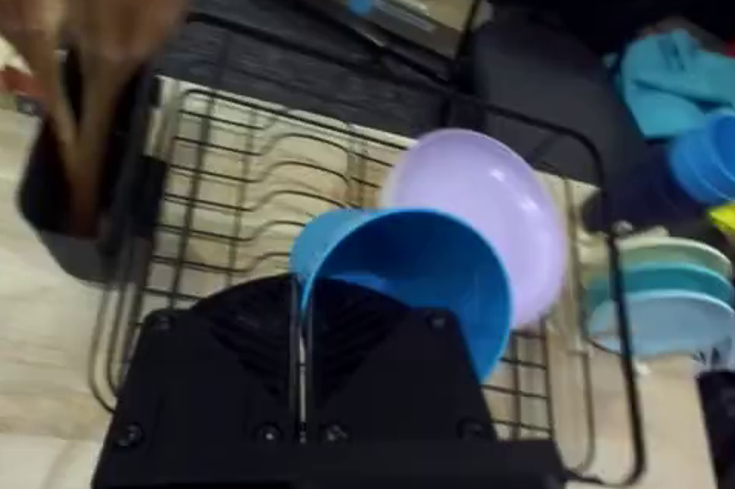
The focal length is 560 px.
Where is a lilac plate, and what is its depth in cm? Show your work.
Position in the image: (511, 212)
Edge pixels: (412, 144), (562, 286)
Apparent span = sqrt((562 - 412)^2 + (286 - 144)^2) = 207 px
Real span ≈ 18.0 cm
Distance from the camera = focal length * real span / apparent span = 560 * 18.0 / 207 = 48.7 cm
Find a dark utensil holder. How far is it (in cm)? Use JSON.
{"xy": [73, 196], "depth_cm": 34.7}
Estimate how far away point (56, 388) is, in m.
0.399
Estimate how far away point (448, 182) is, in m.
0.514
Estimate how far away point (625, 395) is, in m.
0.552
